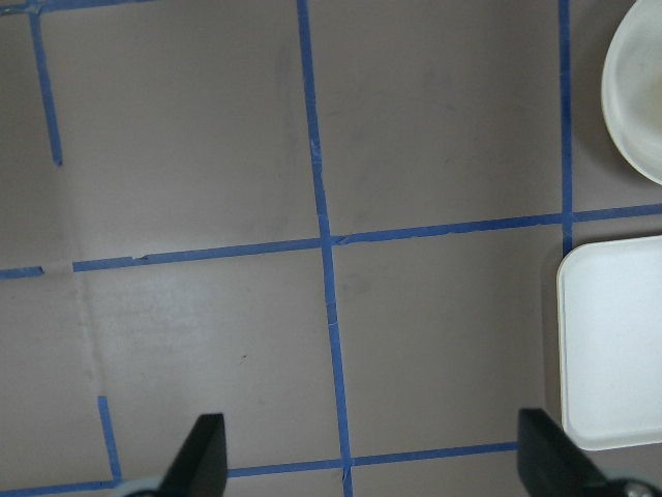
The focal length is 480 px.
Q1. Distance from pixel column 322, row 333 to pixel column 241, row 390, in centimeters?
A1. 10.4 cm

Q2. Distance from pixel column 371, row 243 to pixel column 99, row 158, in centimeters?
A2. 27.2 cm

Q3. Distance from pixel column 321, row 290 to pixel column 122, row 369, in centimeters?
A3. 22.0 cm

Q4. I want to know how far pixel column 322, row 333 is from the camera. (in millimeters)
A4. 489 mm

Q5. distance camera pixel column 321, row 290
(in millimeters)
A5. 481 mm

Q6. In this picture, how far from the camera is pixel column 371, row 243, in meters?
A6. 0.473 m

